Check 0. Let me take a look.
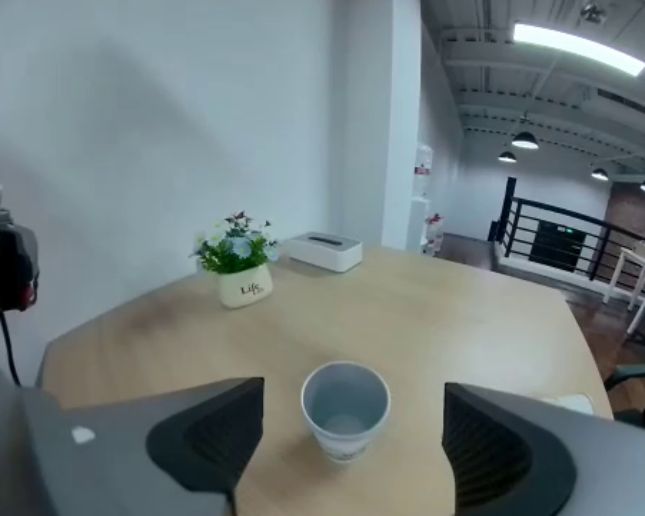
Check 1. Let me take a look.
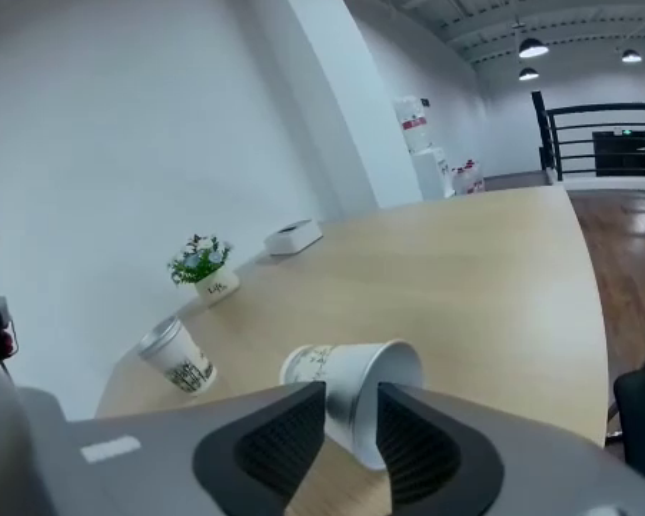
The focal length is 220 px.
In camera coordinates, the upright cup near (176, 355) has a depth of 23.0 cm.
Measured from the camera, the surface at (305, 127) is 114.2 cm away.
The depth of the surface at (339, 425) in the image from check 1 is 9.6 cm.
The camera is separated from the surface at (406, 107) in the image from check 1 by 142.1 cm.
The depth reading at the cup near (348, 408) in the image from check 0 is 20.8 cm.
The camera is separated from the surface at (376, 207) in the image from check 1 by 112.1 cm.
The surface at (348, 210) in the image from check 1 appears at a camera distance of 126.0 cm.
